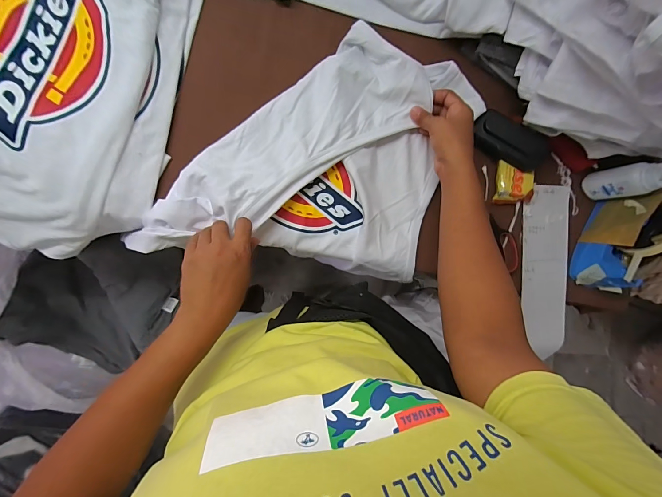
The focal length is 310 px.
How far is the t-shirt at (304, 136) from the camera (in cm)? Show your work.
Edge pixels: (123, 240), (485, 107)
Actual size ≈ 52.6 cm
Size in the image = √((485 − 123)² + (240 − 107)²) = 386 px
Depth = focal length × actual size / size in the image = 310 × 52.6 / 386 = 42.2 cm
